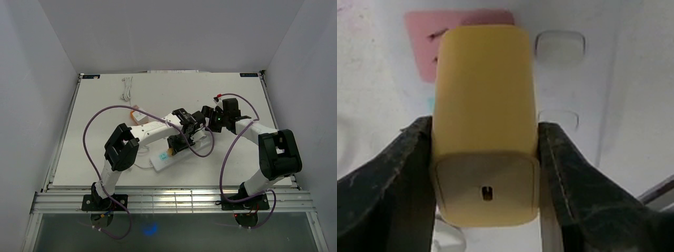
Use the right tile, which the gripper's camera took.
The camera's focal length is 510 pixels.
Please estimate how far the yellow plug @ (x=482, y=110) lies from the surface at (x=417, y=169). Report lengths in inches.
about 1.0 in
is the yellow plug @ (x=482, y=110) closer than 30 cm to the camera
yes
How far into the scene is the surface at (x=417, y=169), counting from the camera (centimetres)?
about 11.9 cm
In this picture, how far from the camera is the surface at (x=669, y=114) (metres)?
about 0.240 m
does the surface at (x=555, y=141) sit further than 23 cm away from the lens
no
